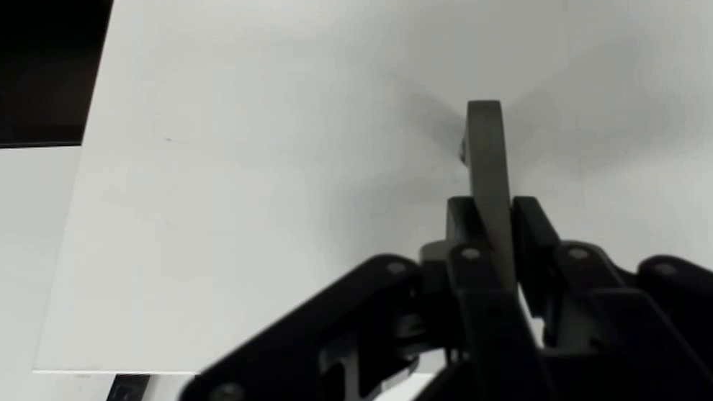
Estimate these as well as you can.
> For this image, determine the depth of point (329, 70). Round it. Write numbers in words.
Twenty-two centimetres.
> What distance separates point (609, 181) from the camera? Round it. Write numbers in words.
Nineteen centimetres.
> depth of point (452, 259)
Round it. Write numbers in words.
Thirteen centimetres.
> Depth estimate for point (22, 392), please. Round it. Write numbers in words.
Thirty-nine centimetres.
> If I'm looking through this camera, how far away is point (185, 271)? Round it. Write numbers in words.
Twenty centimetres.
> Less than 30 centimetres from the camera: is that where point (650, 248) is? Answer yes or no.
Yes.
